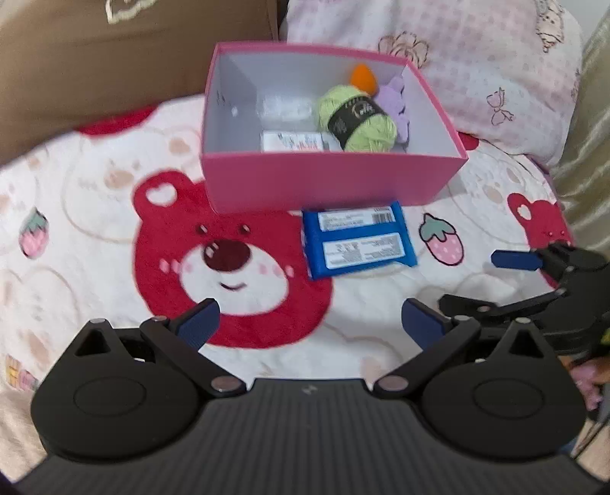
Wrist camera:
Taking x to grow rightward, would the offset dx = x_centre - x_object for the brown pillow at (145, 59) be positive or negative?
positive
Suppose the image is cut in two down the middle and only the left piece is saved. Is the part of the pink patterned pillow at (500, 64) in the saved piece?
no
